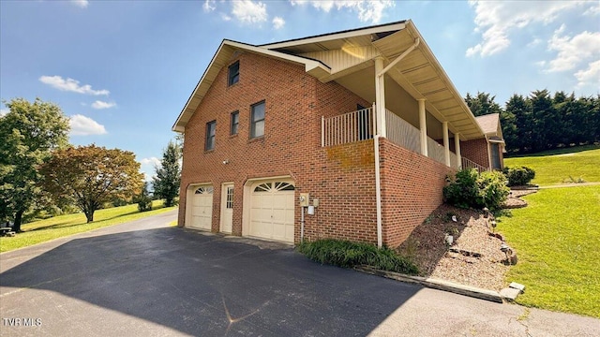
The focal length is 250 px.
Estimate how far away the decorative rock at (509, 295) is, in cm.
428.5
